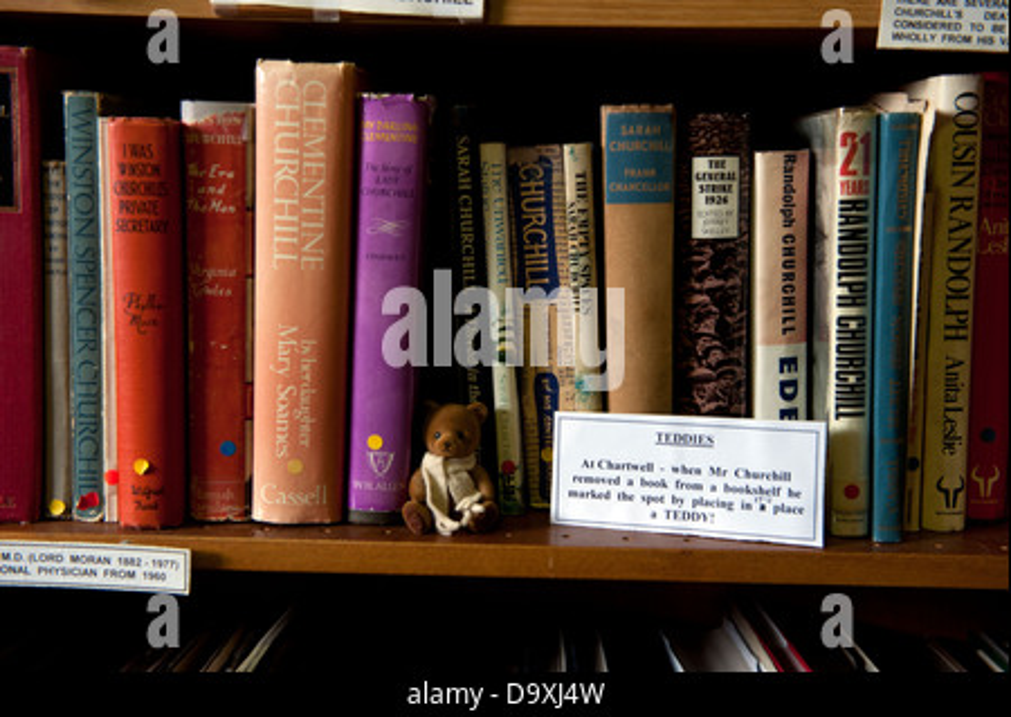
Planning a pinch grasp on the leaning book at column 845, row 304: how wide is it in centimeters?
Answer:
2.8 cm
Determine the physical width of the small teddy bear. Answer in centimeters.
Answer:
4.1 cm
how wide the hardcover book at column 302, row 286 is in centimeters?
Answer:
4.6 cm
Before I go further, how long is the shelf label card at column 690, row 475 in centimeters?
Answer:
14.0 cm
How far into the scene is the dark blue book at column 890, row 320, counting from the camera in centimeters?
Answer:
54.1 cm
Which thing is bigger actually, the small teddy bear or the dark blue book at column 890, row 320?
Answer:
the dark blue book
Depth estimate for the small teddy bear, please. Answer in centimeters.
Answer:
56.5 cm
